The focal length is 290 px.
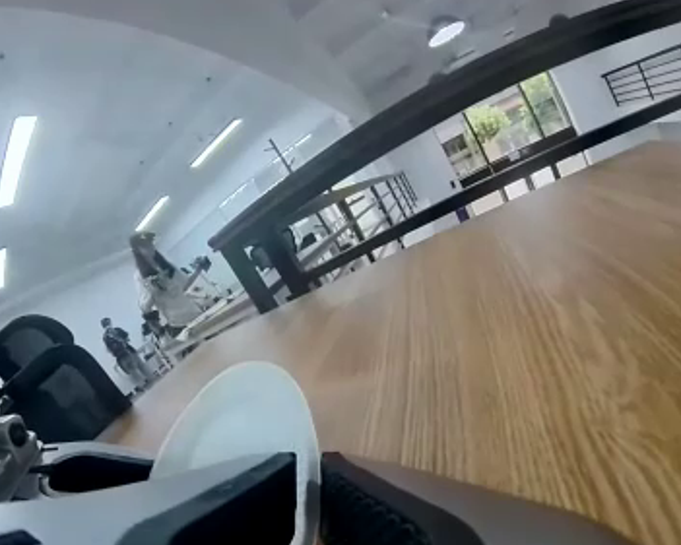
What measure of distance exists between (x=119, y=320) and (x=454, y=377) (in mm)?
7533

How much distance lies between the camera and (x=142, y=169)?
5.045m

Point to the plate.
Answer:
(239, 439)

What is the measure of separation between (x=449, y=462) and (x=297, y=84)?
3447mm

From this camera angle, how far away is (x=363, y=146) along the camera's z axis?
651 mm

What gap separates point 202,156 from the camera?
4791 millimetres

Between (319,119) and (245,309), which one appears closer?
(245,309)

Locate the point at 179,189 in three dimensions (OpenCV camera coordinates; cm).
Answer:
(-348.7, -192.8, 585.7)

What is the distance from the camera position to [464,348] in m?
0.209

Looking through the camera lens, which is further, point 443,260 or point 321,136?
point 321,136

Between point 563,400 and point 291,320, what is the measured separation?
0.473m

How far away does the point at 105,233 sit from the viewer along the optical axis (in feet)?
18.121

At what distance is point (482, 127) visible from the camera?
7.360 meters

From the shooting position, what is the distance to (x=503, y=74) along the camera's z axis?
53.3cm

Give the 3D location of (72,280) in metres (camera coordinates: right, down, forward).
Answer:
(-5.813, -0.003, 4.916)

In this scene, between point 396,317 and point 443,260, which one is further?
point 443,260

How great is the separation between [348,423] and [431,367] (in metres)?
0.074

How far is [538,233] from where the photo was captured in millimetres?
324
